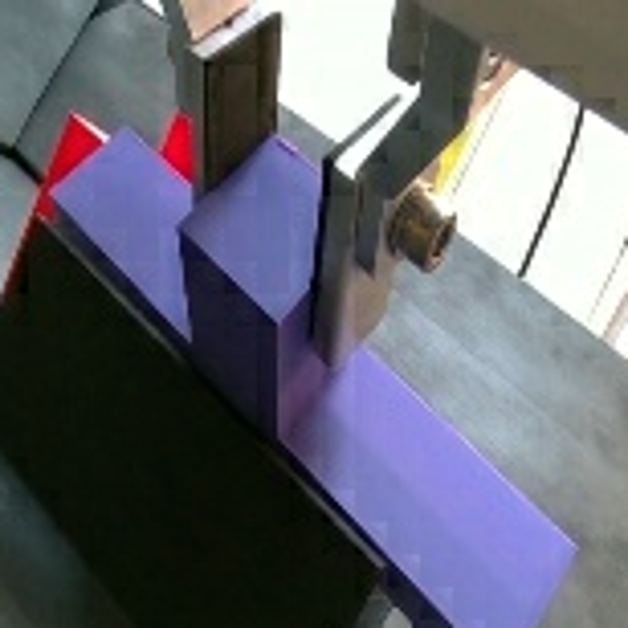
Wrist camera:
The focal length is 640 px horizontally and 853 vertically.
Where along the depth axis is the spot at pixel <283, 352>, counting from the camera, in metres?
0.135
What's the range from the camera to the spot at pixel <258, 462>, in metres?
0.147
Of the spot at pixel <22, 193> and the spot at pixel <112, 430>, which lies nearer to the camera?
spot at pixel <112, 430>
Quick one: depth of the spot at pixel <287, 621>, in metres?
0.141
